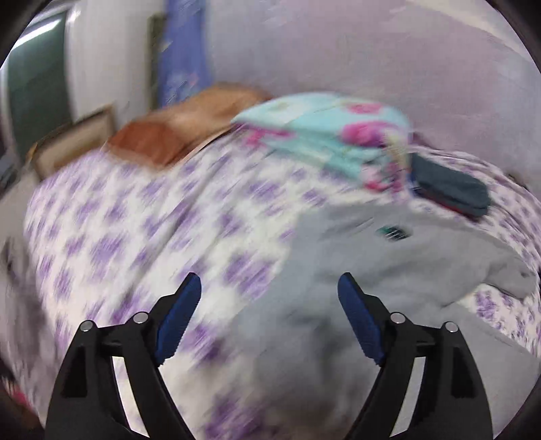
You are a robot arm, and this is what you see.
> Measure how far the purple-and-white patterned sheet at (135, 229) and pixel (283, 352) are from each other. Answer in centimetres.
about 27.7 cm
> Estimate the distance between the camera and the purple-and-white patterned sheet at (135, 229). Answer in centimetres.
about 28.5 cm
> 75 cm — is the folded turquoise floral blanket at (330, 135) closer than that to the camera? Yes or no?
yes
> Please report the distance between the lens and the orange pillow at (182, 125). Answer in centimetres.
about 44.8 cm
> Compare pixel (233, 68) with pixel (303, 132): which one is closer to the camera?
pixel (303, 132)
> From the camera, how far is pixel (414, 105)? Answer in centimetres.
about 52.0 cm
